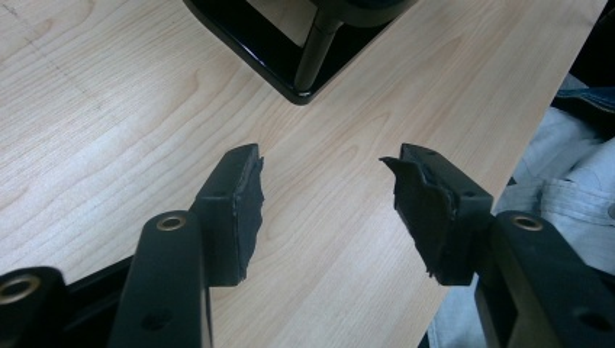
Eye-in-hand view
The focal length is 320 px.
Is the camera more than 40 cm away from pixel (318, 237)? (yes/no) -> no
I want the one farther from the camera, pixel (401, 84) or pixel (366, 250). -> pixel (401, 84)
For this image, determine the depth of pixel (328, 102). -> about 26.7 cm
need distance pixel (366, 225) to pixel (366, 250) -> about 1.8 cm
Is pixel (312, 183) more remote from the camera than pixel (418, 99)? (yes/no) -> no
